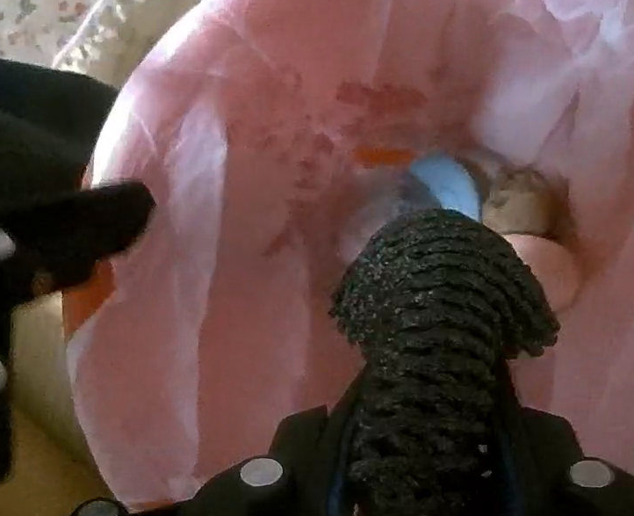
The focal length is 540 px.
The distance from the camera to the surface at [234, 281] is 33.6 cm.
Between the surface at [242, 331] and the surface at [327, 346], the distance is 8.0 cm.
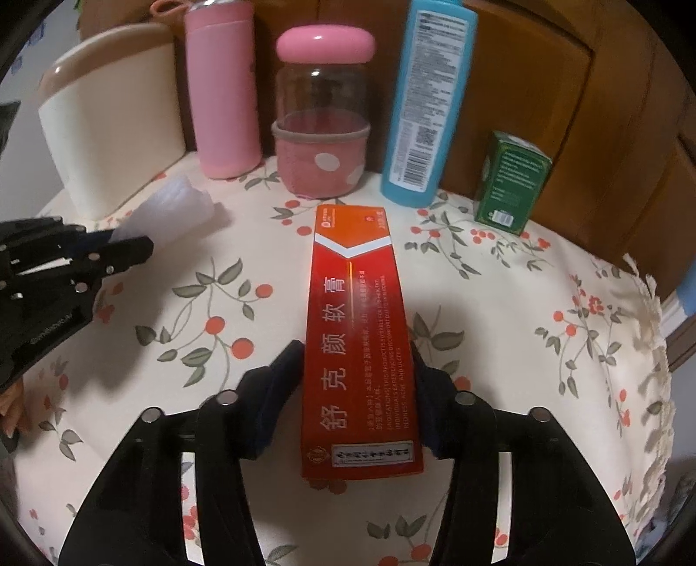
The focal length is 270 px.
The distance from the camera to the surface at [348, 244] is 12.9 cm.
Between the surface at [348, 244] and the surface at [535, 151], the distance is 16.3 cm.
